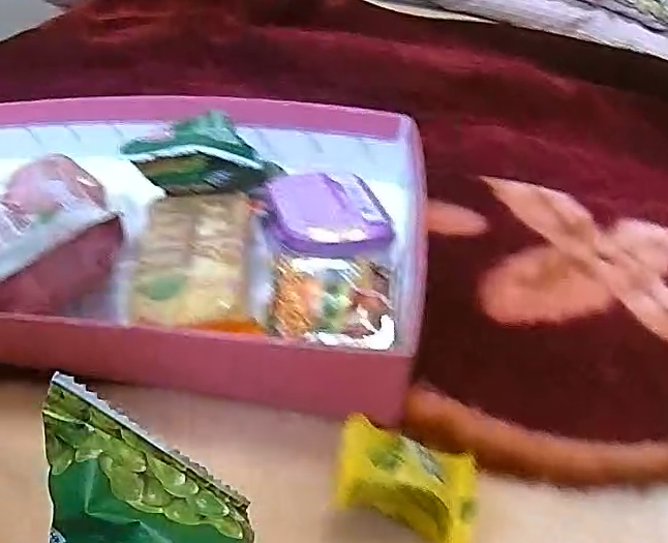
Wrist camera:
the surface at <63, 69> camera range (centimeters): 52.4
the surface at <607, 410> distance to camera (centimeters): 21.5
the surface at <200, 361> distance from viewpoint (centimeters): 18.9
